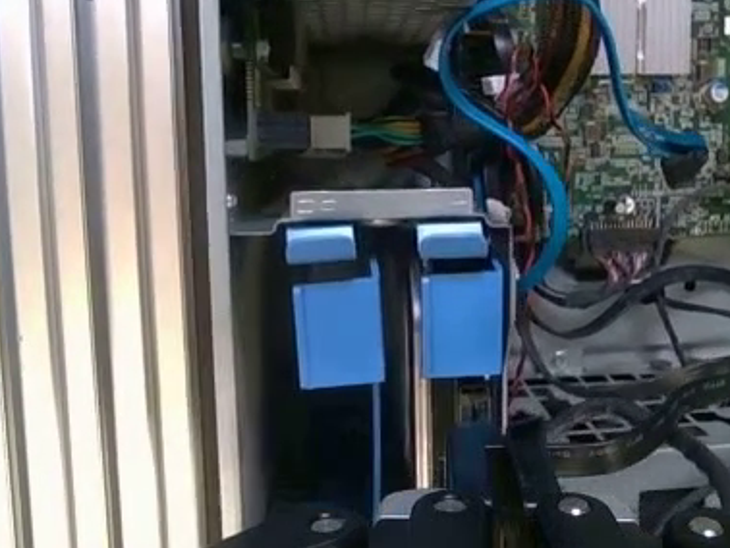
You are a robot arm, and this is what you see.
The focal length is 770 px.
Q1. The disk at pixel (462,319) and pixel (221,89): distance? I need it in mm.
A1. 78 mm.

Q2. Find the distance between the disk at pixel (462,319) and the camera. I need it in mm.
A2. 188 mm.

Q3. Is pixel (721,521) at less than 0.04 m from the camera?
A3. Nope.

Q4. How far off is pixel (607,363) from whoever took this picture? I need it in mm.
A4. 346 mm.

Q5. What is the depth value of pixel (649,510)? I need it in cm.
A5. 25.8 cm.

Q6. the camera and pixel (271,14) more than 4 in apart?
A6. Yep.

